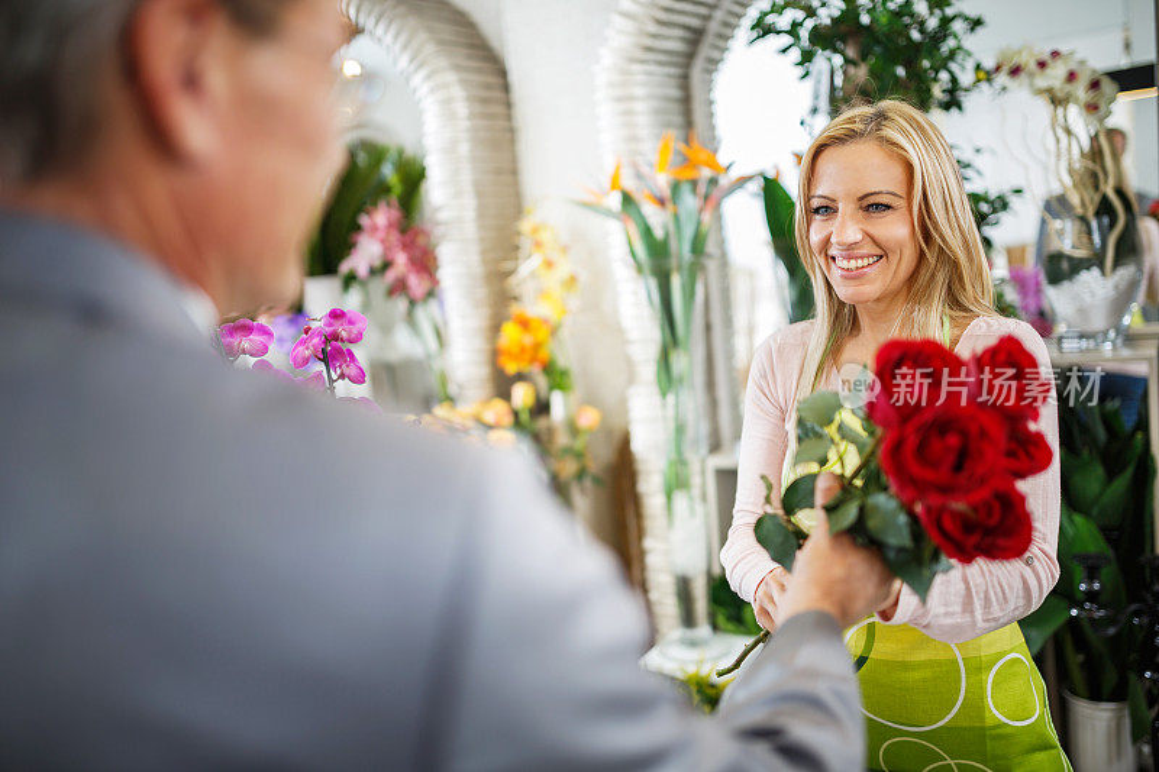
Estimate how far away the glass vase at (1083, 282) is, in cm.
227.3
